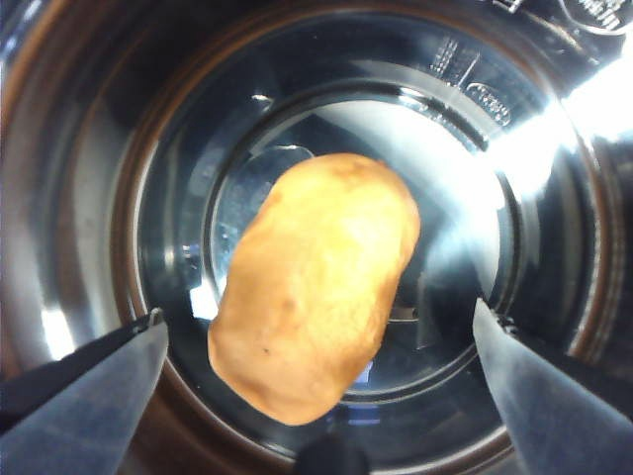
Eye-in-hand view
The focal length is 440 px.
### How far am I from the steamer, measured at the fingertips in millimetres? Answer in JSON.
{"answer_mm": 99}

### Homework: in the wrist camera image, how far above or below the gripper axis is the orange-brown potato in millimetres? Answer in JSON. Count up as positive.
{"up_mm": 14}

